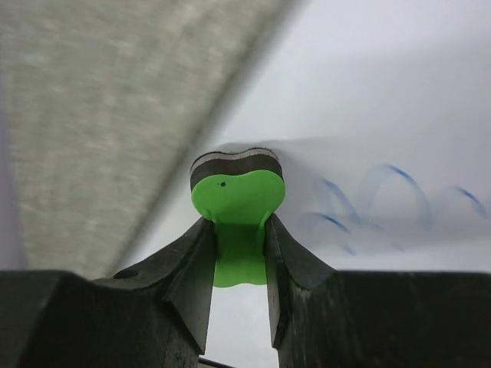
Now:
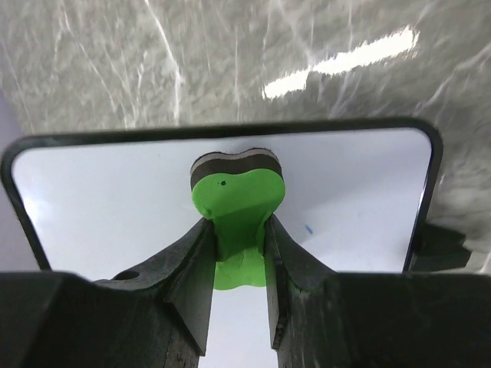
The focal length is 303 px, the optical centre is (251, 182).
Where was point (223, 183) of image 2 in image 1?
moved
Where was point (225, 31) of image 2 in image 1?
out of view
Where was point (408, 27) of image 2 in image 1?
out of view
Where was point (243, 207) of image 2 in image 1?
moved
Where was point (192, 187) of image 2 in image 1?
moved
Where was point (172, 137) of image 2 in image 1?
moved
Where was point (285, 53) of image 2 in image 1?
out of view
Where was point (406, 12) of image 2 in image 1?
out of view
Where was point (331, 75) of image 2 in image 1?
out of view
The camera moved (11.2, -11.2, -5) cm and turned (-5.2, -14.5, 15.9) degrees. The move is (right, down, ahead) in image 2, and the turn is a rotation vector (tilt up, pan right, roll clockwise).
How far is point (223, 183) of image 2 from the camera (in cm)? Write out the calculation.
Same point in image 1: it moved, so can't triangulate
Depth by eye ≈ 11.6 cm
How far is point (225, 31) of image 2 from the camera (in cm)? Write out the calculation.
Same point in image 1: out of view, so can't triangulate
Depth by eye ≈ 22.1 cm
